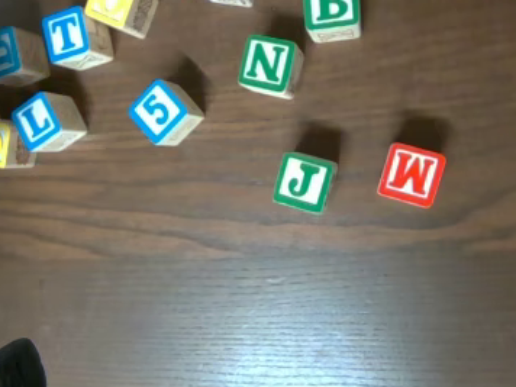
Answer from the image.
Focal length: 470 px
Operator: To aim at the green-topped cube at pixel (273, 58), where should the TCP go, across and up or down, in millimetres? Return JSON. Use signs: + is right and down.
Robot: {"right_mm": 3, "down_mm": -29}
Operator: Tell me the sideways distance I'd have to cover to line up with the blue-faced cube at pixel (165, 113). I need it in millimetres. Return JSON. Use signs: + is right.
Robot: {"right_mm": -63}
Operator: Find the left/right offset of the green picture cube at pixel (308, 173) relative to the tips of the gripper. I need it in millimetres. Return JSON. Count right as positive.
Robot: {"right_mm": 23}
Operator: What's the straight-line gap from fingertip to the yellow cube at pixel (121, 6), in millimetres? Return JSON.
Robot: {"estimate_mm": 261}
Operator: The green-topped cube at pixel (273, 58): still ahead of the fingertips after they advance 360 millimetres in the direction they face? Return JSON.
Robot: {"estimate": false}
Operator: After a 100 millimetres push forward along its pointing axis, is the end effector still shy of the blue-faced cube at pixel (165, 113)? Return JSON.
Robot: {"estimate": true}
